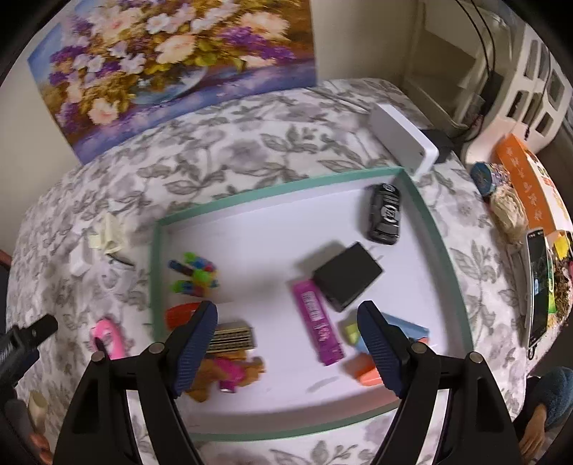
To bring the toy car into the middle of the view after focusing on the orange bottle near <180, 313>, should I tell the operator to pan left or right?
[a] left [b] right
b
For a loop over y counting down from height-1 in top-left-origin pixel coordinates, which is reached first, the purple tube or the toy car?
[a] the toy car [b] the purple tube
b
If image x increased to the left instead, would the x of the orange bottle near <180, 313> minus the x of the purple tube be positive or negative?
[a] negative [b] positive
b
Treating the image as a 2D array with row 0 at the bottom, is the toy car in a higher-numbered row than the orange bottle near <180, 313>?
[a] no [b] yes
b
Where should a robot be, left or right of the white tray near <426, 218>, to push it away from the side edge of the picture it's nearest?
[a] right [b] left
a
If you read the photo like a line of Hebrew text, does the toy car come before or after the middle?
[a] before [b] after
a
